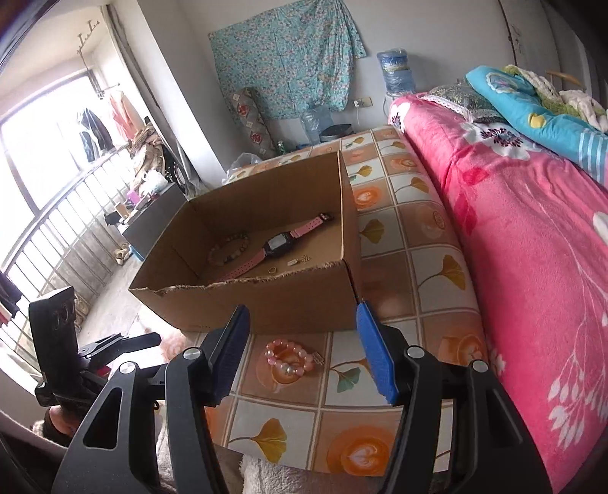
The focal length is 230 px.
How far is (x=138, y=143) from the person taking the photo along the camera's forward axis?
65.12 inches

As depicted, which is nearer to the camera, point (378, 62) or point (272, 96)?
point (378, 62)

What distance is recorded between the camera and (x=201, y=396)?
0.06m

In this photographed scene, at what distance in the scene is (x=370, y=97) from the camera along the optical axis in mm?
1674

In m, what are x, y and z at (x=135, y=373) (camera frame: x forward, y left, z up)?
(0.058, 0.058, -0.043)

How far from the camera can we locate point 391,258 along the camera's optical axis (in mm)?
285

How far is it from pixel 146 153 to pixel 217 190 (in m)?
1.89

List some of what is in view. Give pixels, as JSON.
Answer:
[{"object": "beaded bracelet", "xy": [291, 357]}]

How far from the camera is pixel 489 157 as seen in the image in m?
0.30

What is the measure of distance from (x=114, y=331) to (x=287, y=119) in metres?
2.30

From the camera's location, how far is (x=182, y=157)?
5.772 feet

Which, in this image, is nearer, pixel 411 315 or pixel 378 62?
pixel 411 315

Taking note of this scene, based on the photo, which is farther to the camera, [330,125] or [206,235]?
[330,125]

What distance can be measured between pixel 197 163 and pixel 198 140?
0.23 m

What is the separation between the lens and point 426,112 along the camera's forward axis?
501mm

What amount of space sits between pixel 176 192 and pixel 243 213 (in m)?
1.41

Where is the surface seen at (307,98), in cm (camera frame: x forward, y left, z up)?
(177.4, -6.0, 137.4)

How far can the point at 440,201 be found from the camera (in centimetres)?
34.8
